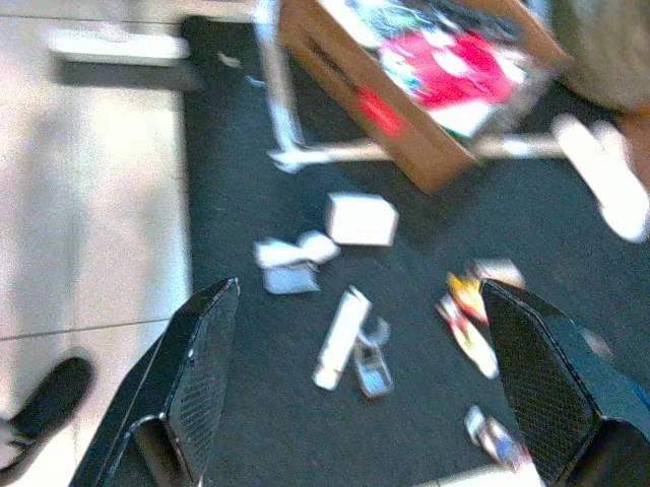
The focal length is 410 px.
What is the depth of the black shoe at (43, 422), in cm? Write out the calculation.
True size ≈ 6.1 cm
Edges: (24, 406), (55, 432)
Apparent size = √((55 - 24)² + (432 - 406)²) = 40 px
Depth = focal length · true size / apparent size = 410 · 6.1 / 40 = 62.5 cm
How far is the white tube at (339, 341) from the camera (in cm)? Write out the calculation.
True size ≈ 17.5 cm
Edges: (320, 387), (360, 293)
Apparent size = √((360 - 320)² + (387 - 293)²) = 102 px
Depth = focal length · true size / apparent size = 410 · 17.5 / 102 = 70.3 cm
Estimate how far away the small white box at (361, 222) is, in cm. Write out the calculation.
True size ≈ 9.5 cm
Edges: (360, 245), (363, 194)
Apparent size = √((363 - 360)² + (245 - 194)²) = 51 px
Depth = focal length · true size / apparent size = 410 · 9.5 / 51 = 76.4 cm
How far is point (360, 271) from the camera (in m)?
0.77
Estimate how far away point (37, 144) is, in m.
0.72
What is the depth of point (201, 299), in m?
0.09
